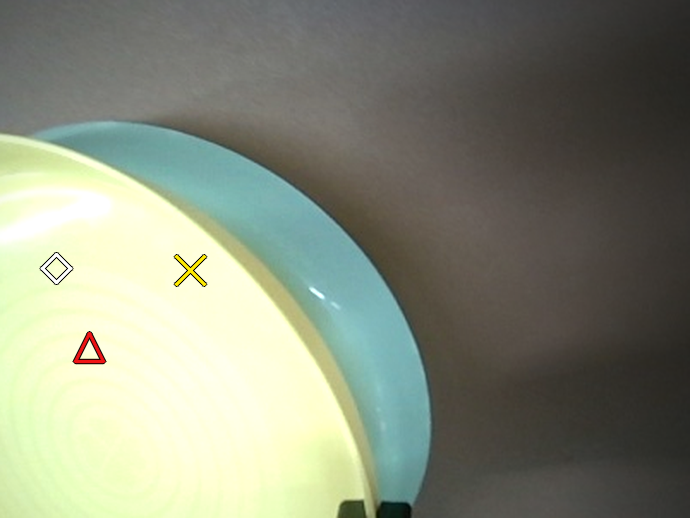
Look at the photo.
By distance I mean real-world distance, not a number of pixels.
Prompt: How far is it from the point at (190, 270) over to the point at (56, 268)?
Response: 4.1 cm

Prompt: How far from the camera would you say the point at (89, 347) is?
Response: 19.2 cm

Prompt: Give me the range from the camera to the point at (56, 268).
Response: 18.5 cm

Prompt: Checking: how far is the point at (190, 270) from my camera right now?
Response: 17.0 cm

